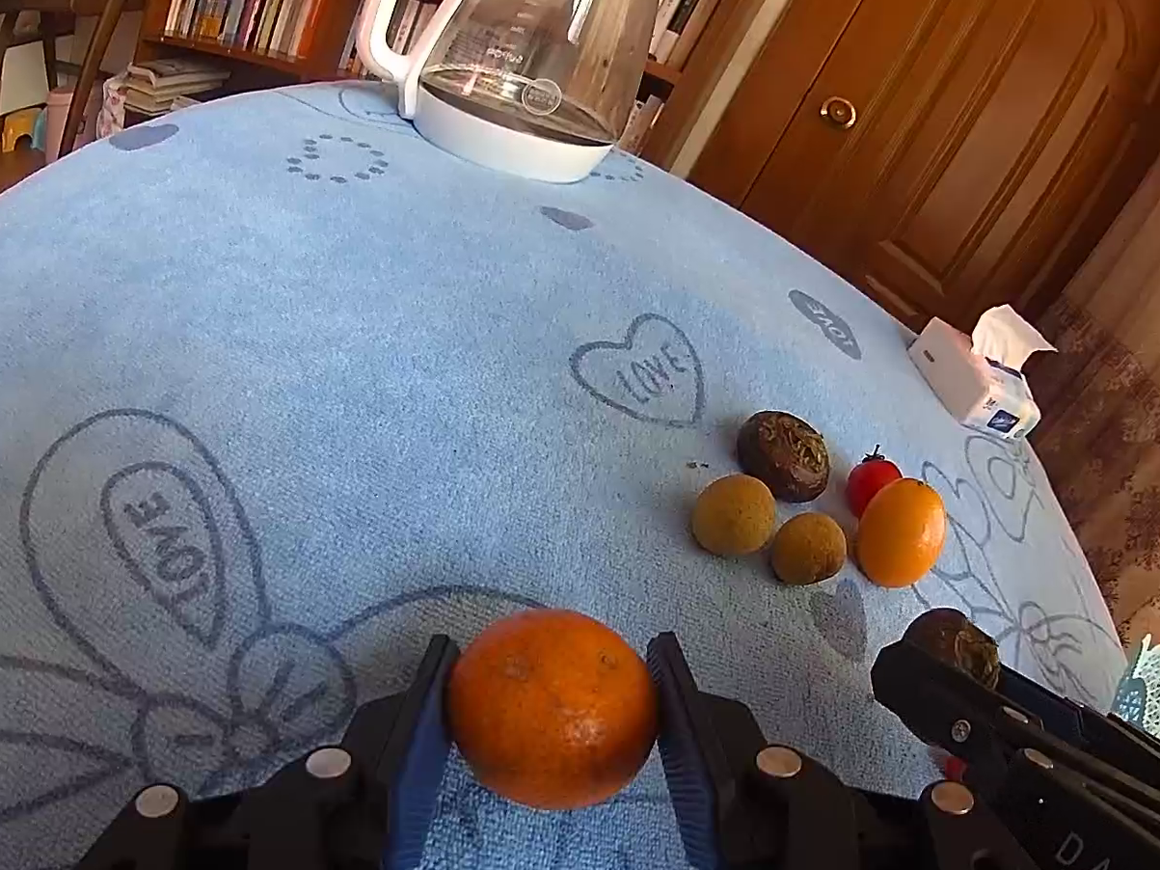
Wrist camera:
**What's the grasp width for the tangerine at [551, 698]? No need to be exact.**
In reality, the tangerine at [551, 698] is 4 centimeters wide.

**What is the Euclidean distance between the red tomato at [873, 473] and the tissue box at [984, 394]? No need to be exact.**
The actual distance between the red tomato at [873, 473] and the tissue box at [984, 394] is close to 26 centimeters.

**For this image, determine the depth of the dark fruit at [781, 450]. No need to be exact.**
The dark fruit at [781, 450] appears at a camera distance of 22 centimeters.

